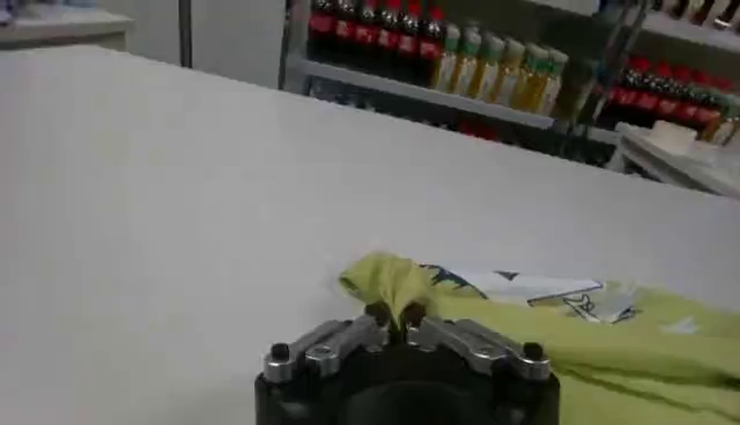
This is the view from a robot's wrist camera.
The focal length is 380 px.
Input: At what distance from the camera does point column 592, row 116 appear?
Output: 120cm
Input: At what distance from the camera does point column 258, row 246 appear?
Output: 27cm
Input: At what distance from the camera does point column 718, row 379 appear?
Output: 23cm
